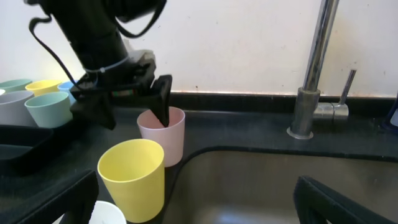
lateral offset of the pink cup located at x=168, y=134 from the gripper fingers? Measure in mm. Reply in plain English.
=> Laterally, the pink cup located at x=168, y=134 lies away from the gripper tips by 48 mm left.
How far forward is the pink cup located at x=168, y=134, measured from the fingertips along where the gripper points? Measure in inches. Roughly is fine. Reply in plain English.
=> Looking down the gripper's axis, the fingertips are behind the pink cup located at x=168, y=134 by 7 in.
